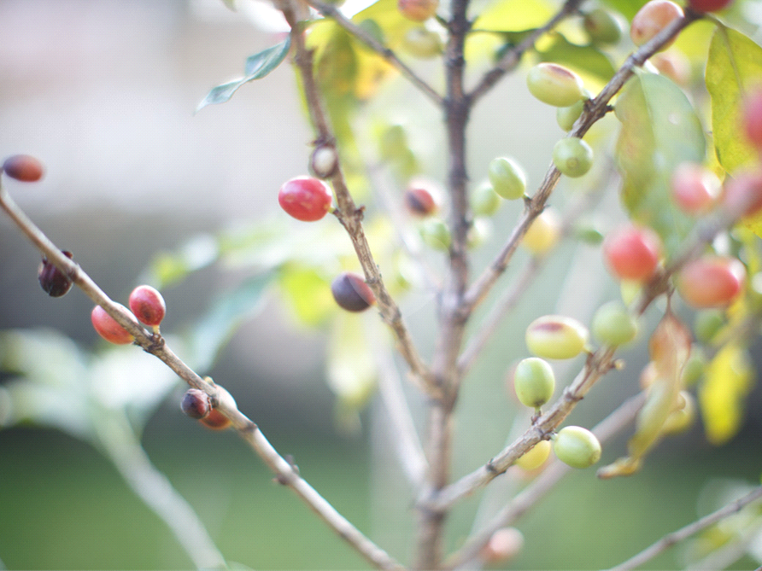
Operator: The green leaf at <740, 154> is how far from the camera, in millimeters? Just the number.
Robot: 176
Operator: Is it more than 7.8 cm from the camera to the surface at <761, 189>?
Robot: yes
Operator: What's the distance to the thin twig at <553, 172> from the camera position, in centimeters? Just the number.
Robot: 18.1
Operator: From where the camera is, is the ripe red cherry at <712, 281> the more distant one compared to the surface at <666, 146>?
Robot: no
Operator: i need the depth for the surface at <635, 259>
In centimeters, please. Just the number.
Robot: 13.0
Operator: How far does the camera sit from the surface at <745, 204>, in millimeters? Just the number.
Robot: 117
